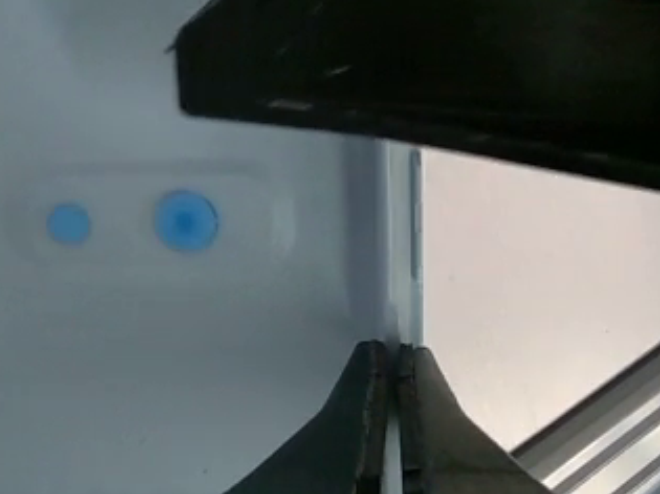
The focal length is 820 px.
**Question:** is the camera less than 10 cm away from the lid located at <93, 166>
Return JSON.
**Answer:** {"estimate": false}

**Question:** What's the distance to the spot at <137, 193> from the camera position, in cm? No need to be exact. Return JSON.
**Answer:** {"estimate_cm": 15}

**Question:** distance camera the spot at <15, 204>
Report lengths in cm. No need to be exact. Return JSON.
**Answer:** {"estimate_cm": 15}

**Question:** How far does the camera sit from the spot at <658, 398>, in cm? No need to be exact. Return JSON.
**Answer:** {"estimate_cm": 42}

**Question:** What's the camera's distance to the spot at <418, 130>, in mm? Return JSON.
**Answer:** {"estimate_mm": 115}

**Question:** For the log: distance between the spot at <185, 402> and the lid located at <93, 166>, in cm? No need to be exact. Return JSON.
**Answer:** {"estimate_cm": 5}

